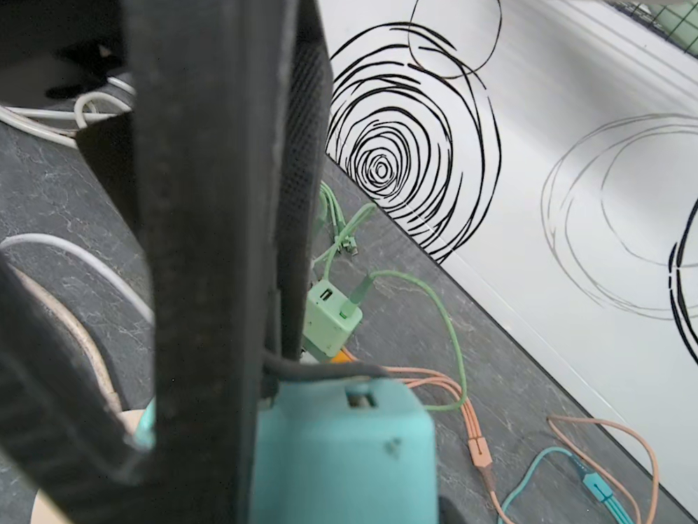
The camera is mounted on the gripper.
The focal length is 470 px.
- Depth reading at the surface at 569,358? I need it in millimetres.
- 578 mm
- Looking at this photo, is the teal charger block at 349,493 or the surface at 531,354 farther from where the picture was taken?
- the surface at 531,354
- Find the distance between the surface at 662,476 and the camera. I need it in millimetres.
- 546 mm
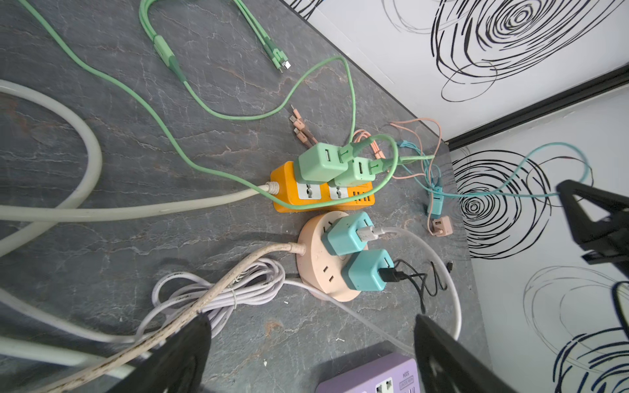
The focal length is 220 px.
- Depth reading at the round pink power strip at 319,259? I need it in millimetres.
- 242 mm
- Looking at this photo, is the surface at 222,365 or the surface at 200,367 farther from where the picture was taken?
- the surface at 222,365
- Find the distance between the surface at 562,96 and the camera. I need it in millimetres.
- 569 mm
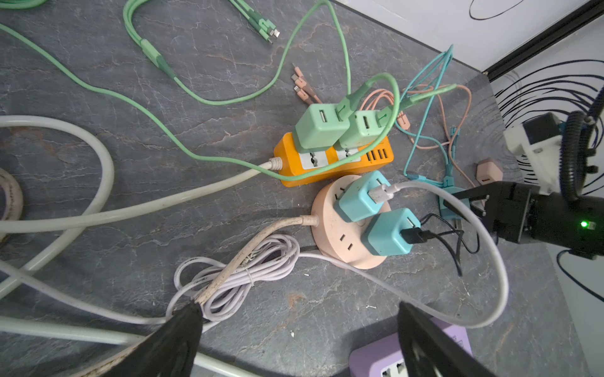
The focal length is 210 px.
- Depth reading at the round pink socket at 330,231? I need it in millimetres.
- 218 mm
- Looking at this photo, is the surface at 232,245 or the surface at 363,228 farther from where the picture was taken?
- the surface at 363,228
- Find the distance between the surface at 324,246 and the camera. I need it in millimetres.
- 225 mm
